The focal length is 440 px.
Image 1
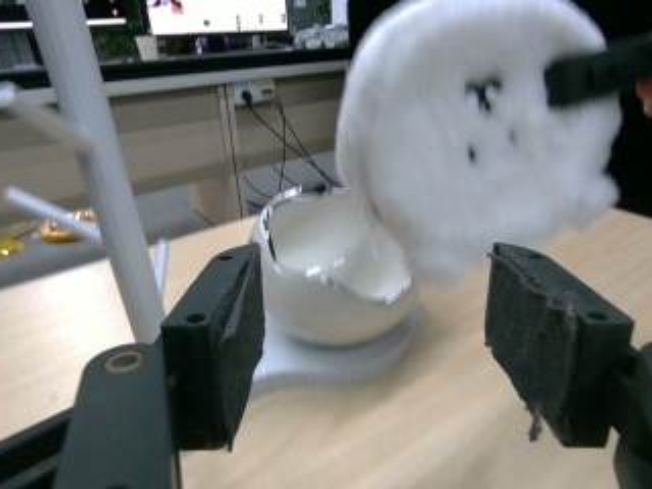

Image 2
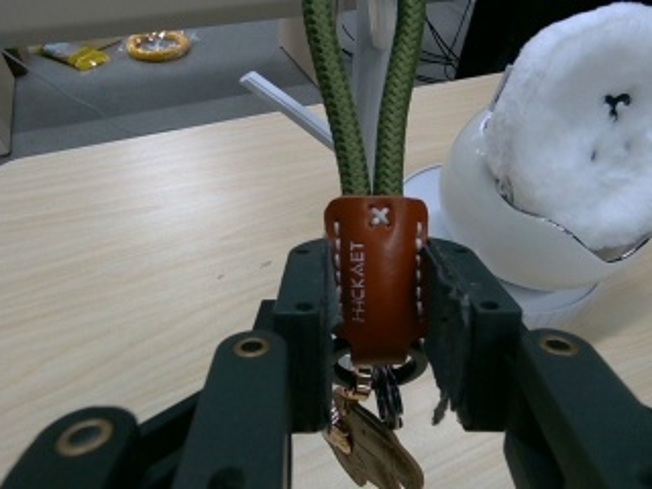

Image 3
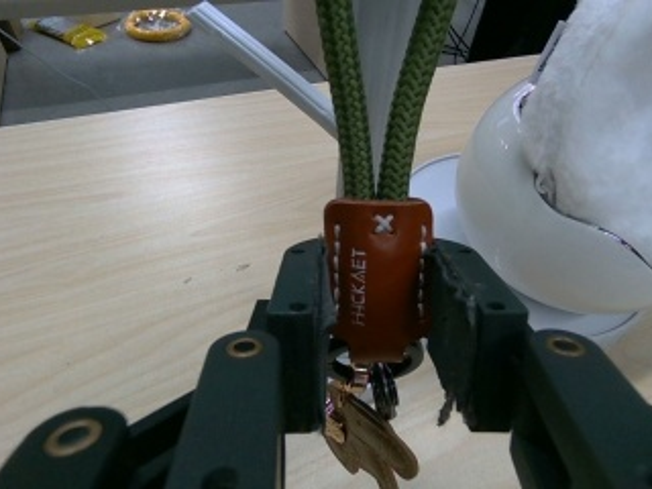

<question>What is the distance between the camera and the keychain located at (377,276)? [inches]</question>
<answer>The camera is 3.7 inches from the keychain located at (377,276).</answer>
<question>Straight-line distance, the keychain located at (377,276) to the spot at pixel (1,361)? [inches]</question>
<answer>About 8.6 inches apart.</answer>
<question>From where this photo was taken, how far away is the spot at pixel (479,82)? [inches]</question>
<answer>Approximately 17.8 inches.</answer>
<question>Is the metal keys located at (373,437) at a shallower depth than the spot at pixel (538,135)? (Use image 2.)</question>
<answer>Yes.</answer>
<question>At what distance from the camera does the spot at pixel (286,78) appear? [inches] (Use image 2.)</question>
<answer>73.9 inches.</answer>
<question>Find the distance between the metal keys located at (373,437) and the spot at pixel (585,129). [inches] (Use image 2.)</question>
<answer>Best guess: 8.2 inches.</answer>
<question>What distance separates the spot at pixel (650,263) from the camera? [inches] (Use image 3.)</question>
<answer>7.3 inches, roughly.</answer>
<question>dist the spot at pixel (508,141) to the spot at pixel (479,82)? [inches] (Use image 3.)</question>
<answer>That's roughly 11.6 inches.</answer>
